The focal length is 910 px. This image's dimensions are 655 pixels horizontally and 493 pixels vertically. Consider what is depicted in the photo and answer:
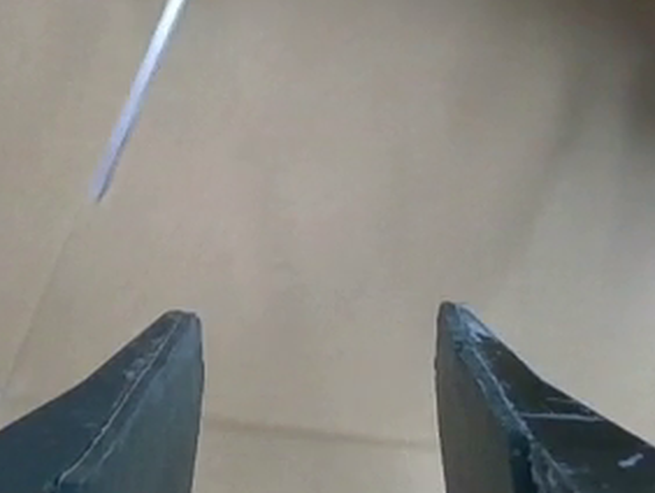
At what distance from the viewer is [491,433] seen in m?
0.100

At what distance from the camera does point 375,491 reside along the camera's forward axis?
0.305 metres

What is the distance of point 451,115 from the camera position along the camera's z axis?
268 millimetres

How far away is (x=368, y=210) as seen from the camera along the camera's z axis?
27.1cm

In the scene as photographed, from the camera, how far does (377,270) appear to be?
282mm

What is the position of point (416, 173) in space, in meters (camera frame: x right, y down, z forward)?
(0.027, -0.022, 0.272)

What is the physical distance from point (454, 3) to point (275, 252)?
86 mm

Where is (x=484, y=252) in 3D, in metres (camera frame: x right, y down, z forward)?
(0.051, 0.002, 0.297)

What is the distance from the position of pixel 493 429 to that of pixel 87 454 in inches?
1.67

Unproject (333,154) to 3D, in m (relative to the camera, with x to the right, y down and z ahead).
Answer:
(0.002, -0.026, 0.257)

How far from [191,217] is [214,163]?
1.6 centimetres

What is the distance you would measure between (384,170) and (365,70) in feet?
0.105

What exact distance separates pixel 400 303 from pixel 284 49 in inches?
3.77

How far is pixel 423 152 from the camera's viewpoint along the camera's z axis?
0.270 m

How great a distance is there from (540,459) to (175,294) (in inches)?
7.13

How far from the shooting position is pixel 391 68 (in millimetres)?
253

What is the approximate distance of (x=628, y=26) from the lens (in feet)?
0.905

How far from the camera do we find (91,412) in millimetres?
98
